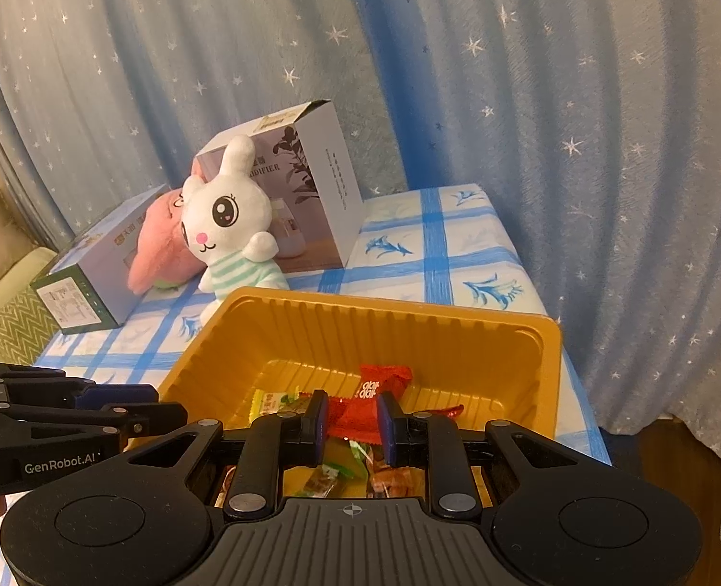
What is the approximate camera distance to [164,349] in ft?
1.303

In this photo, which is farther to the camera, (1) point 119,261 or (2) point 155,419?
(1) point 119,261

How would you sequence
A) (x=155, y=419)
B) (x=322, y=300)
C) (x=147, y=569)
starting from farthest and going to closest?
(x=322, y=300) > (x=155, y=419) > (x=147, y=569)

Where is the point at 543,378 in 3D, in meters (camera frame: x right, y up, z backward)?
(0.101, -0.046, -0.176)

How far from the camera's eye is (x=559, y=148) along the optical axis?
0.433 m

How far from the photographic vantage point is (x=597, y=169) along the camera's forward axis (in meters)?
0.421

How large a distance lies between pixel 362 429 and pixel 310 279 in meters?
0.234

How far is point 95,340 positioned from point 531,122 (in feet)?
2.394

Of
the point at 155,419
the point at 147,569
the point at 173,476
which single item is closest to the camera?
the point at 147,569

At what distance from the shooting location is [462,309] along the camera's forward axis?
22.9 cm

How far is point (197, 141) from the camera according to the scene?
630 mm

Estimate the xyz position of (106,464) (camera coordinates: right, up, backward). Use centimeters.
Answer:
(-5.4, -3.6, -5.6)

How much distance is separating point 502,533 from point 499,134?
0.537 meters

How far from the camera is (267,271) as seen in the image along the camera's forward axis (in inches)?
13.71

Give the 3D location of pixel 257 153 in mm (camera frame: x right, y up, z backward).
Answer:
(-108, 149, -351)

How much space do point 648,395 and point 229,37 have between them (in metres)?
1.206

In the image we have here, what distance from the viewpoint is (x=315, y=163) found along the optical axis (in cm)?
36.5

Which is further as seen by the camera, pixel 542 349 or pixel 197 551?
pixel 542 349

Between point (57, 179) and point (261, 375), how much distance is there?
4.140ft

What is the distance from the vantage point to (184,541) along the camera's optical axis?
41 mm

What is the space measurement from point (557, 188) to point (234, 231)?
0.456 metres

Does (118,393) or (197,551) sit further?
(118,393)

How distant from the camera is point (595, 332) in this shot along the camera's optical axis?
578 millimetres
